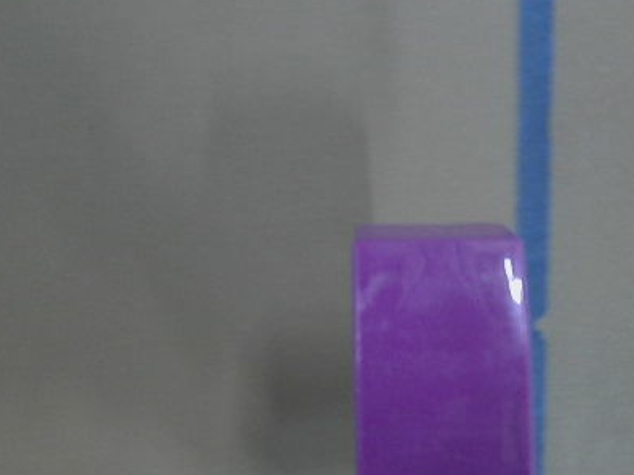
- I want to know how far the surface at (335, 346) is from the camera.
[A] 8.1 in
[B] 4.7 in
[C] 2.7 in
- A
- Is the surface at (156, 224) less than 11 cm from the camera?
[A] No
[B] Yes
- A
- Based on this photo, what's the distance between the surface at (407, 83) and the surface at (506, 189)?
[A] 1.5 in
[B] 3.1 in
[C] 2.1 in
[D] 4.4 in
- A
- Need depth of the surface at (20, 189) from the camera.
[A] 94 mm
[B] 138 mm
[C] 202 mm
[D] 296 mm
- C
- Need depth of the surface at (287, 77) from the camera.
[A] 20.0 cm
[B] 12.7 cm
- A
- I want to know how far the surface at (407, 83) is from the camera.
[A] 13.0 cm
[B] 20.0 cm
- B
